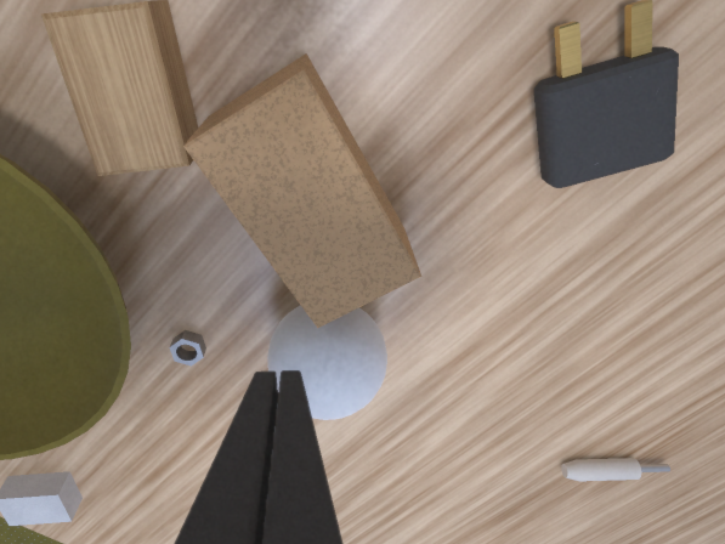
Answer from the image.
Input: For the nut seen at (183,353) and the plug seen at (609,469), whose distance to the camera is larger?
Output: The plug, it's more distant.
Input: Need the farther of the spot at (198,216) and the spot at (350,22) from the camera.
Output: The spot at (198,216) lies farther out.
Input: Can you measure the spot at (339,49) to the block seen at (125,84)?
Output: Just about 7 centimeters.
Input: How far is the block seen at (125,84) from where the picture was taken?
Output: Its depth is about 15 centimeters.
